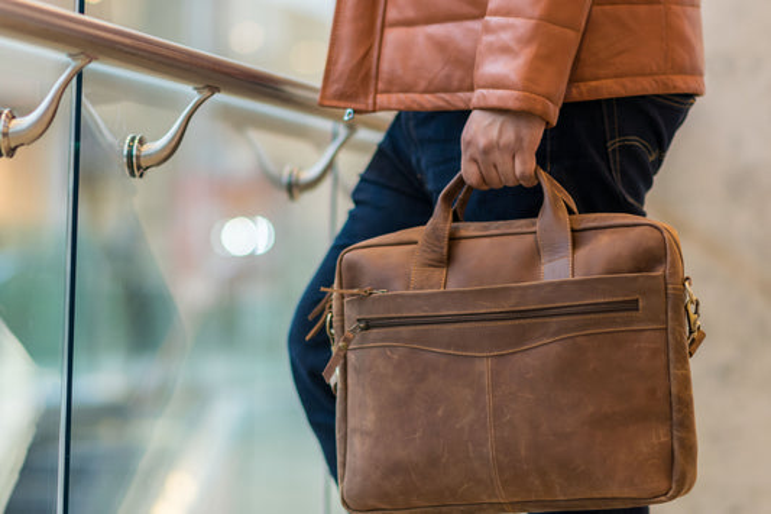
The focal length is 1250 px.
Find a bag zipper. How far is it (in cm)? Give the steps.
Pixel: (472, 319)
Endpoints: (336, 345), (637, 298)
Apparent size = sqrt((637 - 336)^2 + (345 - 298)^2) = 305 px
Actual size ≈ 33.3 cm
Distance from the camera = focal length * actual size / apparent size = 1250 * 33.3 / 305 = 136.5 cm
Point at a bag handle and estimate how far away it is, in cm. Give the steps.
Pixel: (544, 233)
Endpoints: (415, 249), (577, 210)
Apparent size = sqrt((577 - 415)^2 + (249 - 210)^2) = 167 px
Actual size ≈ 17.5 cm
Distance from the camera = focal length * actual size / apparent size = 1250 * 17.5 / 167 = 131.0 cm
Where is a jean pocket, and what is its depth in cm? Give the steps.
Pixel: (641, 139)
Endpoints: (621, 197), (657, 94)
Apparent size = sqrt((657 - 621)^2 + (197 - 94)^2) = 109 px
Actual size ≈ 11.9 cm
Distance from the camera = focal length * actual size / apparent size = 1250 * 11.9 / 109 = 136.5 cm
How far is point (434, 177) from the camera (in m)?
1.444
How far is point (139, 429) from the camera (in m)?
1.544
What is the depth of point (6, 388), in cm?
135.2
